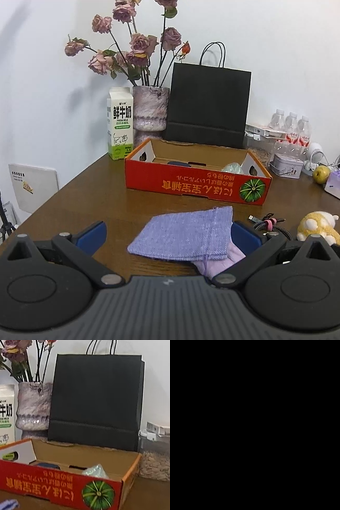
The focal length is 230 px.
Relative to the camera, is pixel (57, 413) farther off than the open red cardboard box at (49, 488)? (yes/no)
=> yes
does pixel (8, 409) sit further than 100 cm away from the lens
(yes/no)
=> no
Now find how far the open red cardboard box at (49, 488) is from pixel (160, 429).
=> about 29.6 cm
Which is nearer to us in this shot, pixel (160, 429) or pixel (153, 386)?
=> pixel (160, 429)
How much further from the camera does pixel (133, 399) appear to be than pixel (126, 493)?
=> about 14.8 cm
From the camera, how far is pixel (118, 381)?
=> about 59.5 cm
